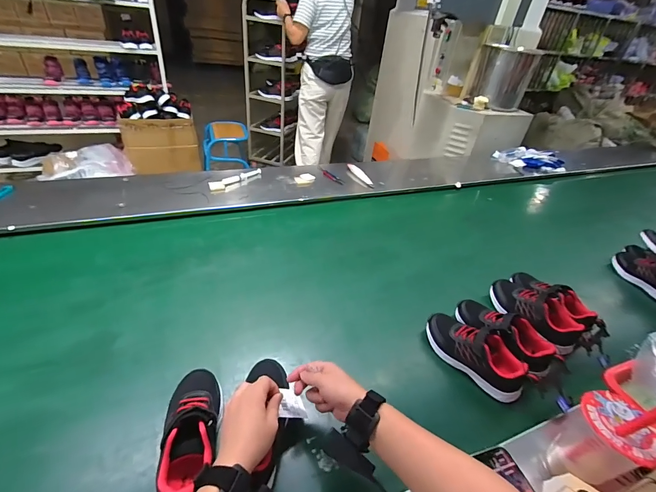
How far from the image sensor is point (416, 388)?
1.947 ft

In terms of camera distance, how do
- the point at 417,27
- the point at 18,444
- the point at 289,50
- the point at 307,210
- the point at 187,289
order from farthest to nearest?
the point at 289,50 → the point at 417,27 → the point at 307,210 → the point at 187,289 → the point at 18,444

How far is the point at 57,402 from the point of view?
19.75 inches

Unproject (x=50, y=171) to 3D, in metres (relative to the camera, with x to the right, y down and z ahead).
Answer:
(-1.559, -0.415, 1.842)

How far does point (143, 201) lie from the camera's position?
905 mm

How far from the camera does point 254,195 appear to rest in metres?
1.01

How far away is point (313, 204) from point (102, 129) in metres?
1.83

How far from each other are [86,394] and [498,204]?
137.5cm

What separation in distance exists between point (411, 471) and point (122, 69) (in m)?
2.46

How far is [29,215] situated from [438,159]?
153.1cm

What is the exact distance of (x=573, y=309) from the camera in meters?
0.71

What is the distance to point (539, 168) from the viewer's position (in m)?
1.38

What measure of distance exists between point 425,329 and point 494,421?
0.19m

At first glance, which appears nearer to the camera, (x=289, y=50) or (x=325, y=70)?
(x=325, y=70)

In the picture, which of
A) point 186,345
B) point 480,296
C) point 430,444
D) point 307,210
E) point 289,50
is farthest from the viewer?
point 289,50

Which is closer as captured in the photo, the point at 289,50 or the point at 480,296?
the point at 480,296

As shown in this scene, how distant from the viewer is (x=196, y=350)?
1.955 feet

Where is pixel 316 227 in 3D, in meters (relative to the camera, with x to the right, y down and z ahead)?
(-0.035, -0.055, 0.988)

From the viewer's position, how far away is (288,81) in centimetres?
235.7

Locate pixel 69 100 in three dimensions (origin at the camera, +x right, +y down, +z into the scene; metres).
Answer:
(-1.544, -0.867, 1.961)

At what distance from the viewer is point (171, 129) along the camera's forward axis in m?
1.81

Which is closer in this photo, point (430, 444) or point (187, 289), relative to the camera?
point (430, 444)

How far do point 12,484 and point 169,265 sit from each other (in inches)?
16.69
